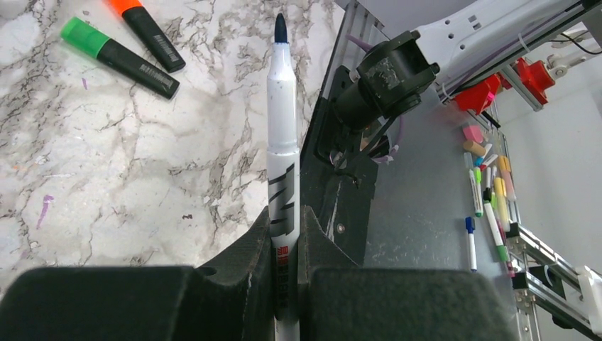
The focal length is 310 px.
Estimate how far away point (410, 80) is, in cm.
36.0
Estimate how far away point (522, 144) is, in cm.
248.5
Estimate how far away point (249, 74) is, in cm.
40.5
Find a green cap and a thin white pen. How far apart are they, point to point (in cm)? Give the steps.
Green cap: at (80, 35), depth: about 28.2 cm
Thin white pen: at (282, 147), depth: about 8.7 cm
Difference across the image: about 23.5 cm
Depth difference = 28.2 - 8.7 = 19.5 cm
Distance = sqrt(difference across the image^2 + depth difference^2) = sqrt(23.5^2 + 19.5^2) = 30.5 cm
